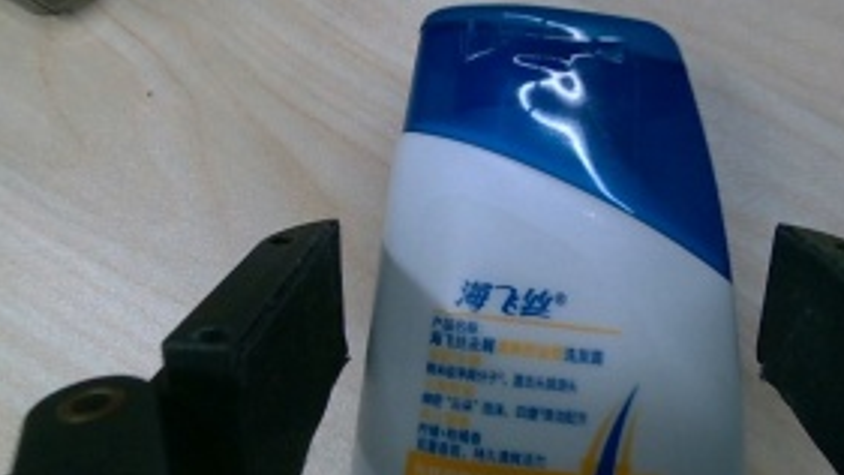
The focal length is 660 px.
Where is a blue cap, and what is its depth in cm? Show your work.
Pixel: (554, 85)
Opposite edges: (424, 30), (711, 161)
Size in pixels = sqrt((711 - 424)^2 + (161 - 30)^2) = 315 px
Actual size: about 4.6 cm
Distance from the camera = focal length * actual size / size in pixels = 660 * 4.6 / 315 = 9.6 cm
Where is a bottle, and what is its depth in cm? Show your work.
Pixel: (548, 452)
Opposite edges: (379, 290), (728, 290)
Size in pixels = 728 - 379 = 349 px
Actual size: about 4.8 cm
Distance from the camera = focal length * actual size / size in pixels = 660 * 4.8 / 349 = 9.1 cm
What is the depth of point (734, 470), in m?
0.089
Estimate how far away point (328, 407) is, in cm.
12.3
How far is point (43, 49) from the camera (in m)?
0.134
